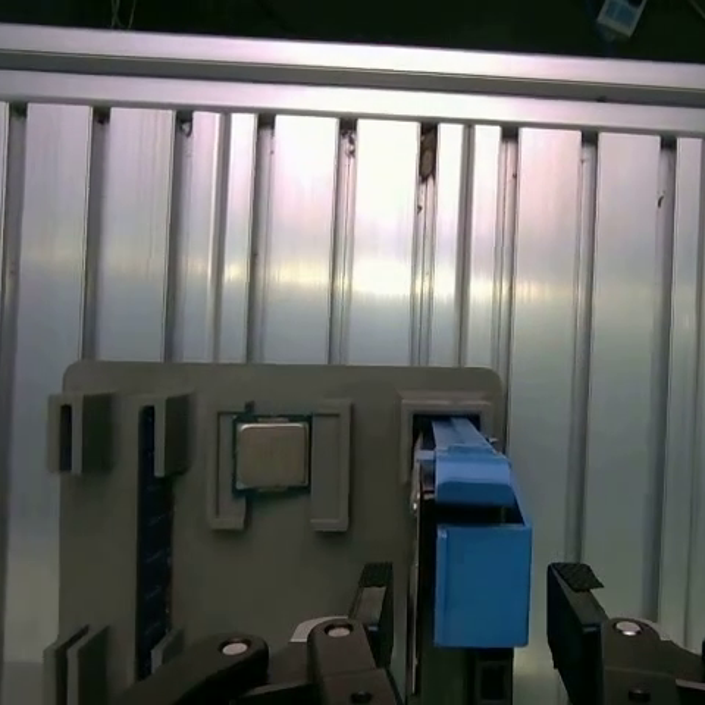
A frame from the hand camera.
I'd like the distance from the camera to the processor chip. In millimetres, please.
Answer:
roughly 266 millimeters
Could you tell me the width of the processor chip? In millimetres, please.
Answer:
roughly 33 millimeters
